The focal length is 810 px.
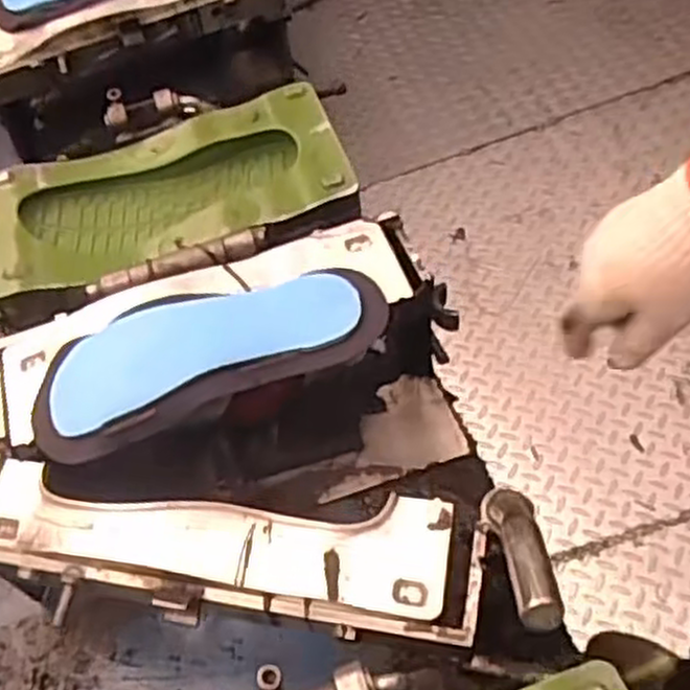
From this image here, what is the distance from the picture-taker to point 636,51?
2146 millimetres

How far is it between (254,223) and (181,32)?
1.307 feet

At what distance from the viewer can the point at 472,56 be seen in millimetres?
2246

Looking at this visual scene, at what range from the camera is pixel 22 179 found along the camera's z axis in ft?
2.535

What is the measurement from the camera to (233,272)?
2.244ft

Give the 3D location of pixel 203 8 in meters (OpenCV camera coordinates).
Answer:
(-0.171, -0.402, 0.959)

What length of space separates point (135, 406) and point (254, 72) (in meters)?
0.689

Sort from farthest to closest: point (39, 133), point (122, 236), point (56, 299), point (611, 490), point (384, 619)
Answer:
point (611, 490)
point (39, 133)
point (122, 236)
point (56, 299)
point (384, 619)

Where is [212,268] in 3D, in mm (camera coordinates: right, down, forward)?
(-113, -65, 680)

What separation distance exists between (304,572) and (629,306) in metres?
0.265

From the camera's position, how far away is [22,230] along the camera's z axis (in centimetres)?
72.2

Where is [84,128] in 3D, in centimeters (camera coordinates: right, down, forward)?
(-36.9, -30.7, 111.6)

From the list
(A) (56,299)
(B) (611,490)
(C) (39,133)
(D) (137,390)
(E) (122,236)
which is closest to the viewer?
(D) (137,390)

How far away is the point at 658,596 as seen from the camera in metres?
1.304

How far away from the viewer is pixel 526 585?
47.2 centimetres

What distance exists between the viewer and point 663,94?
2025 millimetres

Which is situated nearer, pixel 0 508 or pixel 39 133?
pixel 0 508

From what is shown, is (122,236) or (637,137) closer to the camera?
(122,236)

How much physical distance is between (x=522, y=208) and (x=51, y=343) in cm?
137.5

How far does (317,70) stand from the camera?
7.292ft

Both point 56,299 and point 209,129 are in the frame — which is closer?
point 56,299

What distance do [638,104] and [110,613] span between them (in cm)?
180.1

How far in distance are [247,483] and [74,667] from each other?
8.32 inches
